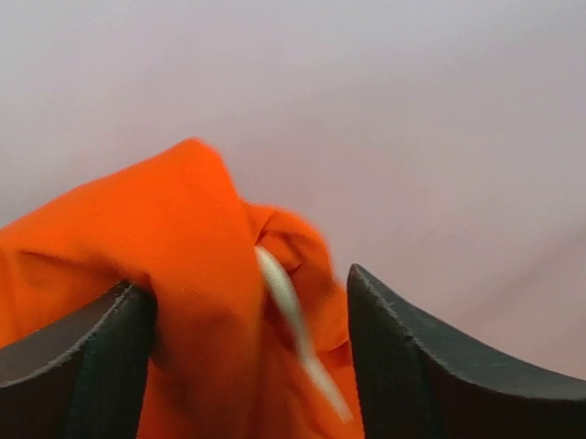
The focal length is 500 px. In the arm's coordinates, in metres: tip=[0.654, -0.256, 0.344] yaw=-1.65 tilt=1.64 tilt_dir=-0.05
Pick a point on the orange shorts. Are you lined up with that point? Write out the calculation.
Orange shorts: pixel (195, 233)
Going straight down, the gripper lands at: (252, 277)
Gap right in the picture ≈ -0.022 m
Gap up in the picture ≈ -0.002 m
Picture right, in the arm's axes = (cos(yaw), sin(yaw)) = (cos(-1.65), sin(-1.65)) = (-0.079, -0.997)
Picture up, in the arm's axes = (-sin(yaw), cos(yaw)) = (0.997, -0.079)
Move = gap right × picture right + gap up × picture up = -0.022 × (-0.079, -0.997) + (-0.002) × (0.997, -0.079) = (0.000, 0.022) m
Goal = tip + move = (0.654, -0.256) + (0.000, 0.022) = (0.654, -0.234) m
Length of the move = √(0.000² + 0.022²) = 0.022 m
Lined up (within 0.02 m)? 0.022 ≥ 0.02, so no
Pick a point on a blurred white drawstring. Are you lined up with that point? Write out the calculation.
Blurred white drawstring: pixel (289, 308)
Going straight down, the gripper lands at: (252, 277)
Gap right in the picture ≈ 0.013 m
Gap up in the picture ≈ -0.006 m
Picture right, in the arm's axes = (cos(yaw), sin(yaw)) = (cos(-1.65), sin(-1.65)) = (-0.079, -0.997)
Picture up, in the arm's axes = (-sin(yaw), cos(yaw)) = (0.997, -0.079)
Move = gap right × picture right + gap up × picture up = 0.013 × (-0.079, -0.997) + (-0.006) × (0.997, -0.079) = (-0.007, -0.012) m
Goal = tip + move = (0.654, -0.256) + (-0.007, -0.012) = (0.647, -0.268) m
Length of the move = √((-0.007)² + (-0.012)²) = 0.014 m
Lined up (within 0.02 m)? 0.014 < 0.02, so yes
